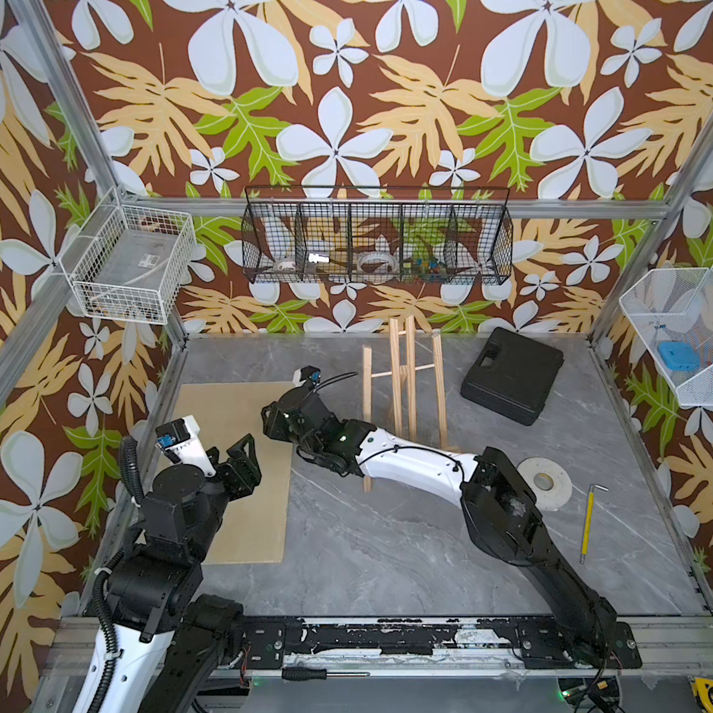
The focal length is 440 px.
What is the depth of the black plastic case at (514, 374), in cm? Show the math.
Opposite edges: (477, 356), (550, 392)
Actual size ≈ 20.0 cm
Size in the image = √((550 − 477)² + (392 − 356)²) = 81 px
Distance from the camera = focal length × actual size / size in the image = 440 × 20.0 / 81 = 108.6 cm
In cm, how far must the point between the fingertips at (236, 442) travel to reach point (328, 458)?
15.4
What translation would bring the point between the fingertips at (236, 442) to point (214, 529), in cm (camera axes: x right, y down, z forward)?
1.5, 9.0, -14.6
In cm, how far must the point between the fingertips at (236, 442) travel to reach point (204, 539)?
19.4
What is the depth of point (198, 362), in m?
1.18
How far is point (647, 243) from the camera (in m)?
1.02
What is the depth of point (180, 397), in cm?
109.3
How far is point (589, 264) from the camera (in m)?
1.09
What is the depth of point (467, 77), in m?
0.77
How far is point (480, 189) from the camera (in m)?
0.94
